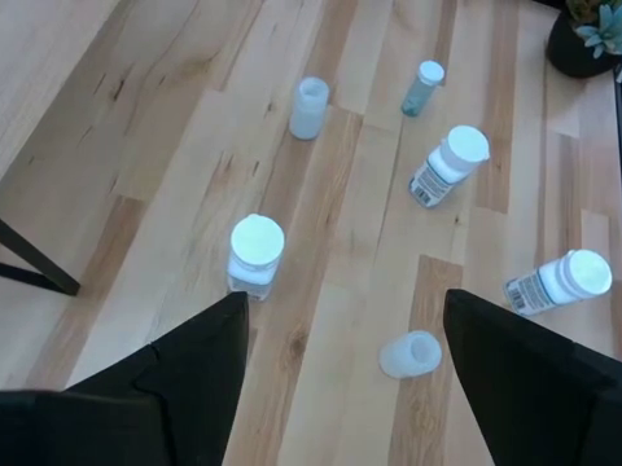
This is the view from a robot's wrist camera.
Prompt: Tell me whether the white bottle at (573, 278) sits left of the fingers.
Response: No.

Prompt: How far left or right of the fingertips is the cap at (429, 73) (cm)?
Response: Right by 11.3 cm.

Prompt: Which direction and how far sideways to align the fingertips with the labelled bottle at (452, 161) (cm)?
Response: Right by 11.7 cm.

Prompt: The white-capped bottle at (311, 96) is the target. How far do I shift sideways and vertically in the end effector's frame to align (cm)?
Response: Left by 0.8 cm and up by 4.6 cm.

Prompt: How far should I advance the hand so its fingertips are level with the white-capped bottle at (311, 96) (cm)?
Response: Around 32.1 cm.

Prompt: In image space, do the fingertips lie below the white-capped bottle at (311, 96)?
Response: Yes.

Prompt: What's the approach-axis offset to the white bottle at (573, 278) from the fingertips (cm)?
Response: Around 21.1 cm.

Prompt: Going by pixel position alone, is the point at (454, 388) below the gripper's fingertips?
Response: Yes.

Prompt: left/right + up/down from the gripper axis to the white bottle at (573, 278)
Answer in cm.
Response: Right by 20.4 cm and down by 9.1 cm.

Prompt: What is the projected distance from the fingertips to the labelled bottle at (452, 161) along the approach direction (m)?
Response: Around 0.278 m.

